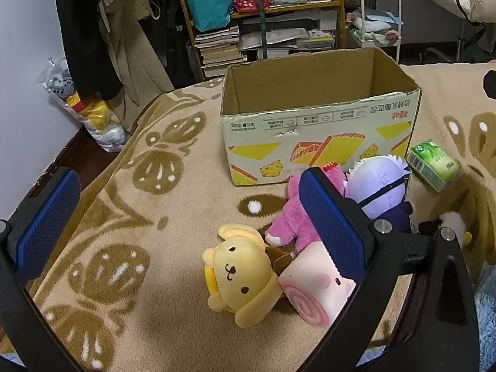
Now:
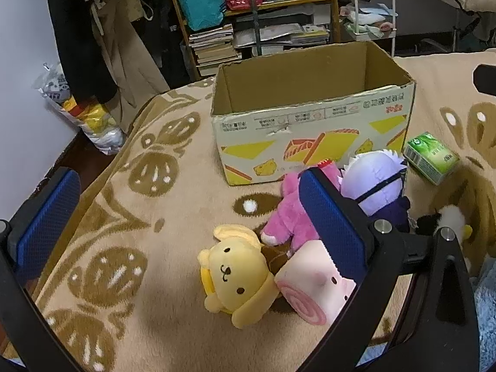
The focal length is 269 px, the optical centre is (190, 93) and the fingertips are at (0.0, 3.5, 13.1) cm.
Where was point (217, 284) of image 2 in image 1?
[221, 283]
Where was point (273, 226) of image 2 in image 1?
[278, 227]
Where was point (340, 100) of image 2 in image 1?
[348, 104]
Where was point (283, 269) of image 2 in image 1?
[287, 269]
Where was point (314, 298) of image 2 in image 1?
[317, 299]
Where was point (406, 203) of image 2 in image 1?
[409, 208]
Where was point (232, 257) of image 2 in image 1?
[236, 256]
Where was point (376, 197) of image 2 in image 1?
[380, 201]
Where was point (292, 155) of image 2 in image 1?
[298, 157]
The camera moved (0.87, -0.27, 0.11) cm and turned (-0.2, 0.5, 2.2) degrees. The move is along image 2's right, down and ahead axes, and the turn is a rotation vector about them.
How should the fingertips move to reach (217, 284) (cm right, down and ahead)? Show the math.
Match in image 1: (221, 283)
Lens distortion: too large to triangulate
Depth ≈ 20.0 cm
Right of the camera ≈ 2.5 cm
Down from the camera ≈ 17.5 cm
Offset = (right, down, depth) - fingertips = (2.5, 17.5, 20.0) - (0.0, 3.5, 13.1) = (2.5, 14.0, 6.9) cm
Would closing now pinch that exact spot? no
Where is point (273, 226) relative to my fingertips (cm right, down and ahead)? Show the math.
Match in image 1: (278, 227)
Lens distortion: too large to triangulate
Depth ≈ 24.1 cm
Right of the camera ≈ 8.5 cm
Down from the camera ≈ 13.7 cm
Offset = (right, down, depth) - fingertips = (8.5, 13.7, 24.1) - (0.0, 3.5, 13.1) = (8.5, 10.2, 11.0) cm
Would closing now pinch that exact spot? no
